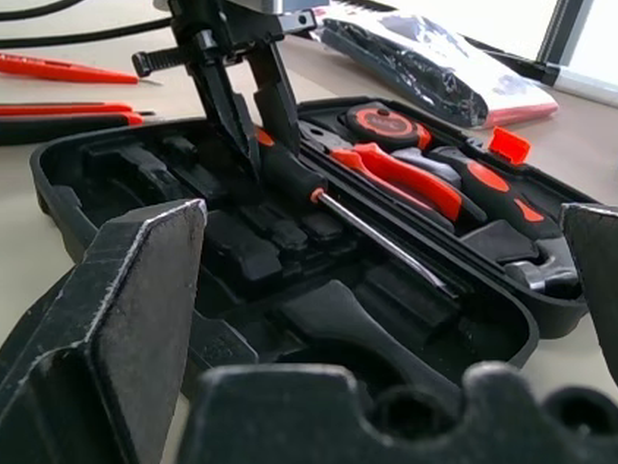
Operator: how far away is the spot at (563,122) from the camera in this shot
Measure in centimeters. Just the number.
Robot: 59.3
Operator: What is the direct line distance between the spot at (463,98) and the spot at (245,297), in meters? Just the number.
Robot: 0.355
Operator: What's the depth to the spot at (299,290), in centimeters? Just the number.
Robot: 26.2
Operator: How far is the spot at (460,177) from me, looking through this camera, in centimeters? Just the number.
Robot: 35.7
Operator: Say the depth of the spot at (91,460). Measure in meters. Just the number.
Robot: 0.065
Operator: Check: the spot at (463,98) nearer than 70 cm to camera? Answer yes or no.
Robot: yes
